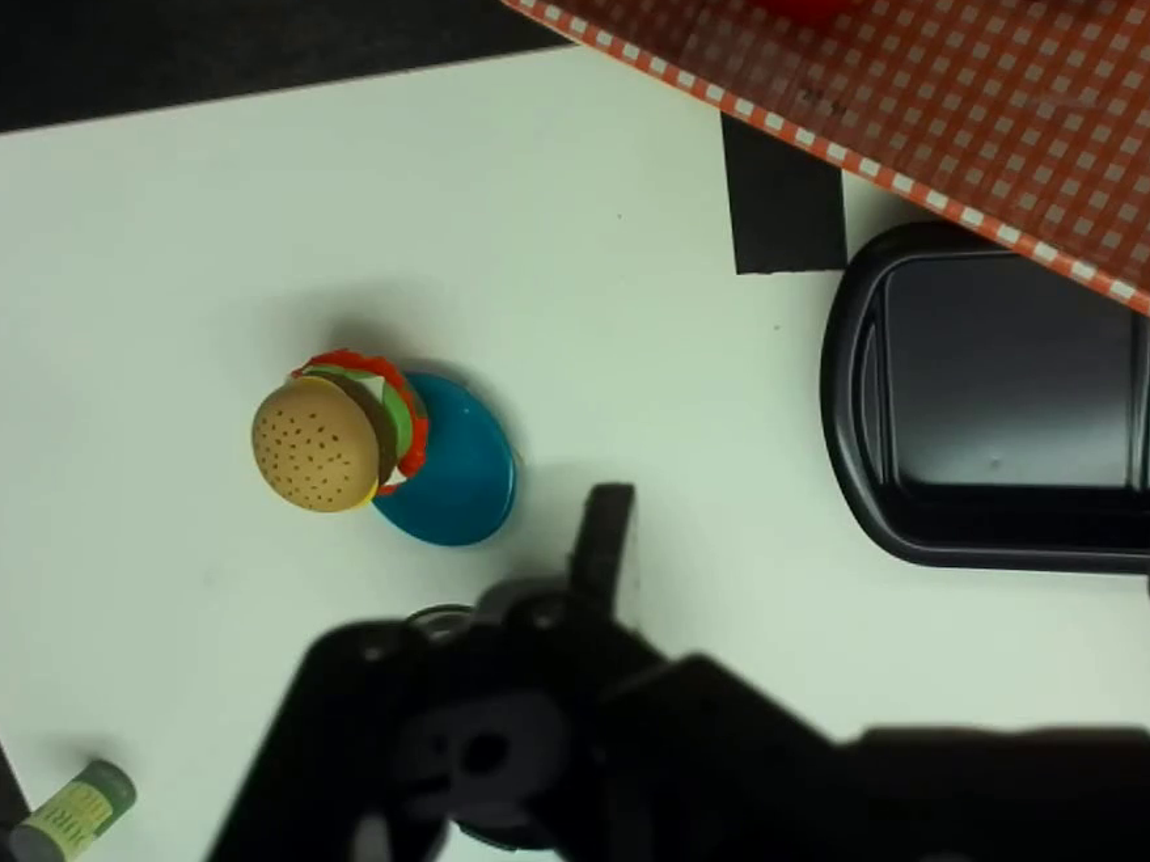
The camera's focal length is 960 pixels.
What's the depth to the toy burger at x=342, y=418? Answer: 43.9 cm or so.
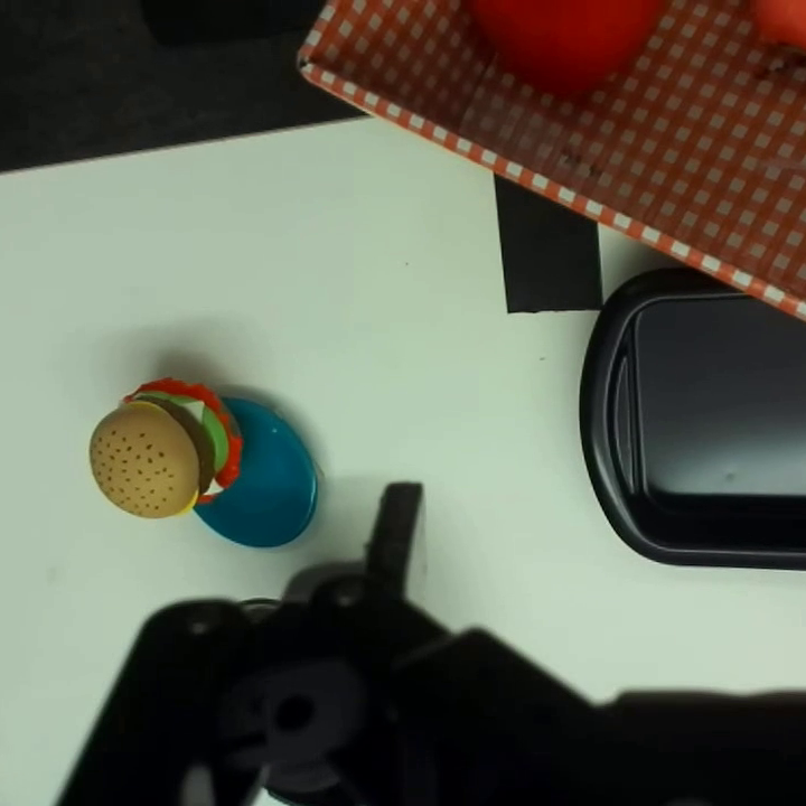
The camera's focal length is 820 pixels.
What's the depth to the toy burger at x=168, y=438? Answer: 43.5 cm or so.
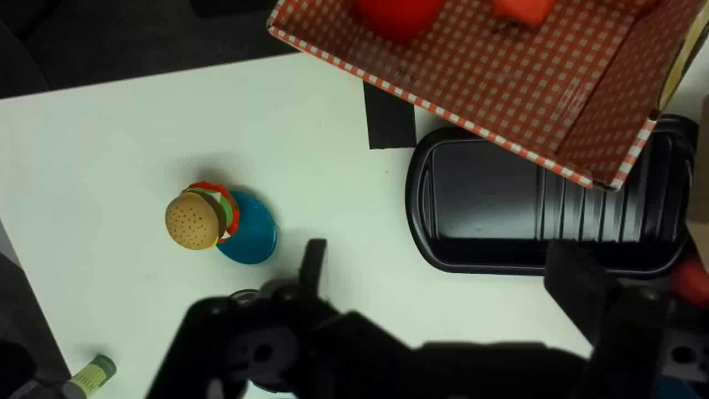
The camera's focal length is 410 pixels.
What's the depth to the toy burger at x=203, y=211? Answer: 43.9 cm or so.
